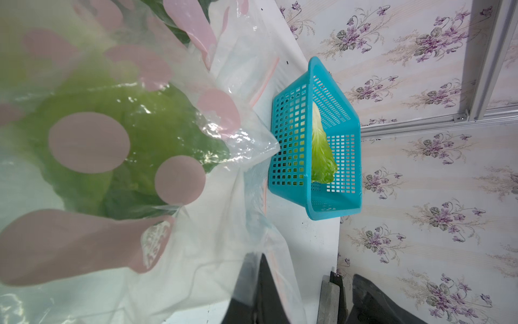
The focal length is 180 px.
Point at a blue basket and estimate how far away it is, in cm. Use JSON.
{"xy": [319, 87], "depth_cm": 38.4}
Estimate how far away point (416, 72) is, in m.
0.544
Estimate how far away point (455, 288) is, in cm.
52.1
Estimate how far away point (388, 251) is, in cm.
63.9
